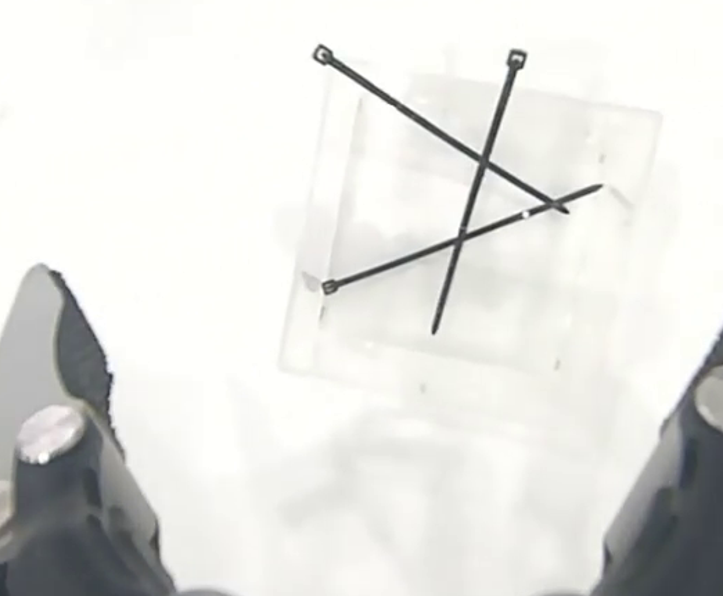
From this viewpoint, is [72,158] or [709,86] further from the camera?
[72,158]

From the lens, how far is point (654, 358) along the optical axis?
0.674 feet

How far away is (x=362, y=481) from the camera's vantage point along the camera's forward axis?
0.227 metres

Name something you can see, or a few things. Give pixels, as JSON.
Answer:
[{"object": "clear tray", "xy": [603, 136]}]

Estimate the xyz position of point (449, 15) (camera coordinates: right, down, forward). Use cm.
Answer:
(3.1, -9.4, 19.6)

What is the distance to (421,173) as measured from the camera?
20.6cm

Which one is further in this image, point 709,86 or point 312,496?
point 312,496

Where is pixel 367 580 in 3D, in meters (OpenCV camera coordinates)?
(0.005, 0.099, 0.234)

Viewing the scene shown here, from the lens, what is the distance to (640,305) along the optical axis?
20.3 cm

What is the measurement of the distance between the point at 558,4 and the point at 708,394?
164 millimetres

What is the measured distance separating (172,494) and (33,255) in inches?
3.97

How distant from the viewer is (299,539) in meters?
0.235

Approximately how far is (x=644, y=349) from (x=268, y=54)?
162 millimetres

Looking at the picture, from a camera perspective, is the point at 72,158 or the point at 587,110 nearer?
the point at 587,110

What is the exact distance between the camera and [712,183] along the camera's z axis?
0.634 feet

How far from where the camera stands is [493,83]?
198mm

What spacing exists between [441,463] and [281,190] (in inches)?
4.31

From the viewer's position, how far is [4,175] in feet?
0.754
